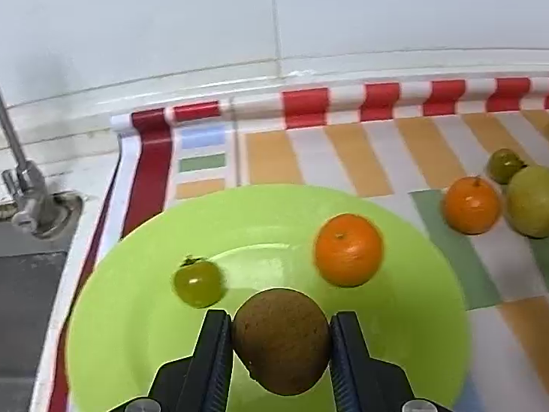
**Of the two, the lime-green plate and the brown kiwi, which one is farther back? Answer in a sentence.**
I'd go with the lime-green plate.

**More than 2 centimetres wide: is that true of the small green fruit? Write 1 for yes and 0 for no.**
1

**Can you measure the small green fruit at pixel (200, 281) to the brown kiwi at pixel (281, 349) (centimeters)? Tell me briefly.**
Just about 14.9 centimetres.

